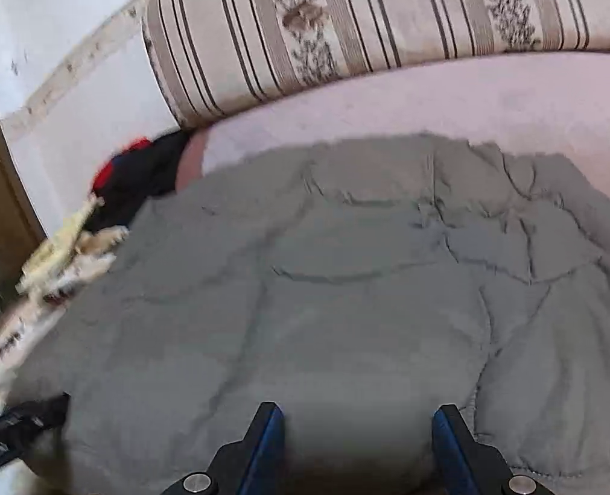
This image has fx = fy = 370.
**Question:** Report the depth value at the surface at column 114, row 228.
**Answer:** around 69.9 centimetres

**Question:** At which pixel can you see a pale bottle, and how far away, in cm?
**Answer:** There isn't a pale bottle in this view.

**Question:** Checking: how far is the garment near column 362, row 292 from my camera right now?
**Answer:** around 16.7 centimetres

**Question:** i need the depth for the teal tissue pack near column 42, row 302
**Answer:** I can't spot any teal tissue pack.

